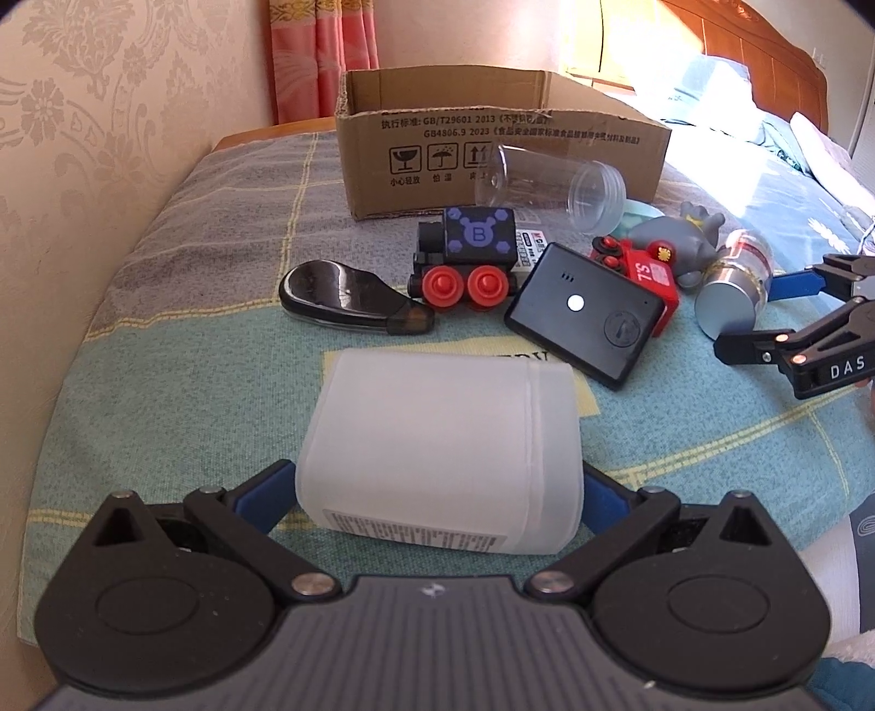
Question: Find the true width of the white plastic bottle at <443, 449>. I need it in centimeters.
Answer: about 8.5 cm

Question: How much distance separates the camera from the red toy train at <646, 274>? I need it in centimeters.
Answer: about 19.0 cm

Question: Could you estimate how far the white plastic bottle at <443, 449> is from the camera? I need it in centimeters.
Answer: about 11.7 cm

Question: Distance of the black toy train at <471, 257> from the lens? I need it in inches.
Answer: about 7.3 in

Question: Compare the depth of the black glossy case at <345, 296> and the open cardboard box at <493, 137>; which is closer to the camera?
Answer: the black glossy case

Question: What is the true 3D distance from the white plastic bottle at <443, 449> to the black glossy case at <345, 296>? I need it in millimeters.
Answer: about 110 mm

